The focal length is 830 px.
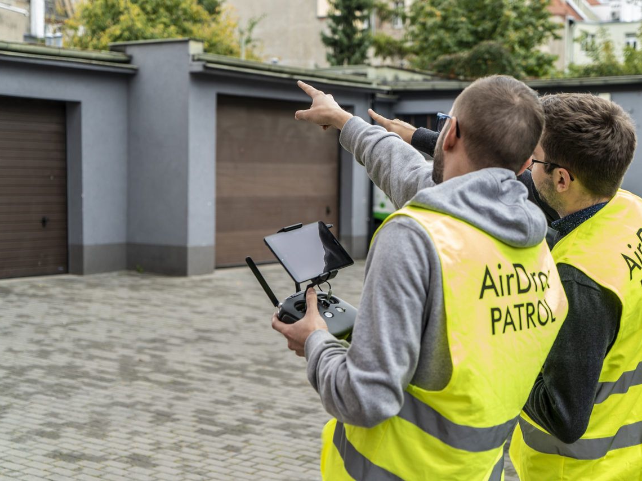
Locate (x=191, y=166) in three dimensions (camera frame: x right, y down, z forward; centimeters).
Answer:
(-218, -125, 1407)

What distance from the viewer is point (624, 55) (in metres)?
34.2

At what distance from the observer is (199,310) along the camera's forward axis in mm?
11279

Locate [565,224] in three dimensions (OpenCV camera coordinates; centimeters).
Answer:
(72, -5, 244)

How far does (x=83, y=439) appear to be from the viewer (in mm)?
5849

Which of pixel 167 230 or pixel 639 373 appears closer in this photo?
pixel 639 373

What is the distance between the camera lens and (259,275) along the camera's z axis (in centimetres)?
219

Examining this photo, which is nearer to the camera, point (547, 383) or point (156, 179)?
point (547, 383)

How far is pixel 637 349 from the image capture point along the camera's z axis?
2380mm

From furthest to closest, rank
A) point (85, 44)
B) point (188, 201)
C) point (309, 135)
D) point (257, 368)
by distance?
1. point (85, 44)
2. point (309, 135)
3. point (188, 201)
4. point (257, 368)

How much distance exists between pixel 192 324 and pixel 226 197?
17.2 ft

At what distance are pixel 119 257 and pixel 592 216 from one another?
1287cm

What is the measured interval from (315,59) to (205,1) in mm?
7108

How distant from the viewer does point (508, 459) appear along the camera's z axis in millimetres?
6169

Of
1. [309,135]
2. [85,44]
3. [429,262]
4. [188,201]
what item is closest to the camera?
[429,262]

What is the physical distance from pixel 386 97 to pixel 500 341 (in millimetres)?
16201

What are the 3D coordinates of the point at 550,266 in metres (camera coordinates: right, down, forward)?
(0.57, 0.06, 2.08)

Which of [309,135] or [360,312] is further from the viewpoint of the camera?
[309,135]

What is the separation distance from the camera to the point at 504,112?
6.11 ft

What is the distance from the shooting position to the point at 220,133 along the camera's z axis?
592 inches

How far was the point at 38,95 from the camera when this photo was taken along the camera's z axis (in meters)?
13.1

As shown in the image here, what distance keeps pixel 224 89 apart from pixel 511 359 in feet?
43.3

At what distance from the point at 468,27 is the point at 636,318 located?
106 ft
